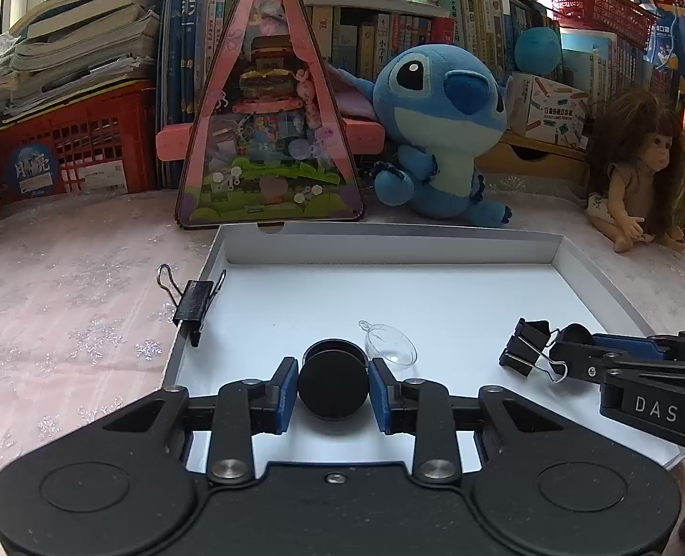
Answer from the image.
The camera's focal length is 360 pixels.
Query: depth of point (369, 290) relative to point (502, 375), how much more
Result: Roughly 2.3in
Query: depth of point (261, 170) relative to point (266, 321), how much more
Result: Roughly 3.9in
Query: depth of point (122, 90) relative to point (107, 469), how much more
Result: Roughly 9.6in
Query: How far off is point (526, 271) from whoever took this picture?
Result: Roughly 11.3in
